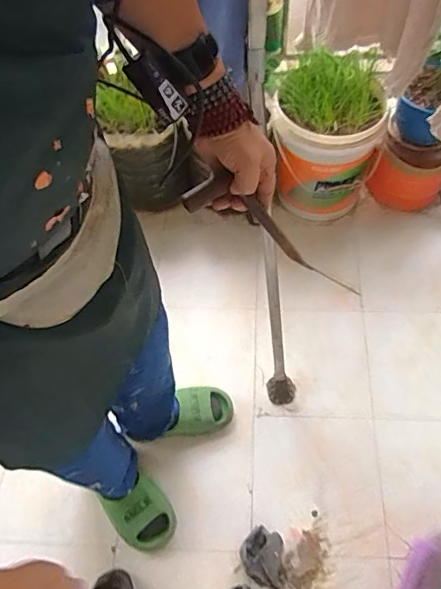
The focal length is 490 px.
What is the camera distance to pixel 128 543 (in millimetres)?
1174

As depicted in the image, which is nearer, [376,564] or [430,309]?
[376,564]

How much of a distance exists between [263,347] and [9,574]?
1.03 metres

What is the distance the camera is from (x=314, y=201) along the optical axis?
1.51m

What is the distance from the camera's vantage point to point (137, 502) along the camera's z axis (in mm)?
1168

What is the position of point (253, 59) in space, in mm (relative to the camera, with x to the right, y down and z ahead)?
(48, -347, 703)

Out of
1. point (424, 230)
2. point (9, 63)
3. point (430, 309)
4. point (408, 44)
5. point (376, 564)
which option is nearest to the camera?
point (9, 63)

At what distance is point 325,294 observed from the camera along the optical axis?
146.3 cm

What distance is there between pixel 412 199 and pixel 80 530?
1.38 meters

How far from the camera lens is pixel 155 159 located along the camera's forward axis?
1.49 m

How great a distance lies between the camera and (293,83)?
136.2 centimetres

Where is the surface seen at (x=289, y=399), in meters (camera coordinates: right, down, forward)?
(0.185, 0.281, 1.333)

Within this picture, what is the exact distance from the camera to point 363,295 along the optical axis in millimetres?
1470

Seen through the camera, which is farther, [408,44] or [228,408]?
[228,408]

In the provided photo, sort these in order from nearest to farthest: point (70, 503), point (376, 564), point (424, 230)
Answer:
point (376, 564), point (70, 503), point (424, 230)

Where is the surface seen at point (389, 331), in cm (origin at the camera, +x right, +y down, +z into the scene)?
(49.3, 10.6, 142.2)

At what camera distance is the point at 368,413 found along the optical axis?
1.30 meters

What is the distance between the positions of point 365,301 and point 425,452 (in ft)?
1.44

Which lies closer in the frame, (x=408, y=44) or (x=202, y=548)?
(x=408, y=44)

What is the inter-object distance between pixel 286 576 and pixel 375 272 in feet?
2.82

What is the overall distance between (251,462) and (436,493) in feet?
1.50

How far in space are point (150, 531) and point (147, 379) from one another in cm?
41.1

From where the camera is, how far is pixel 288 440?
1.29 meters
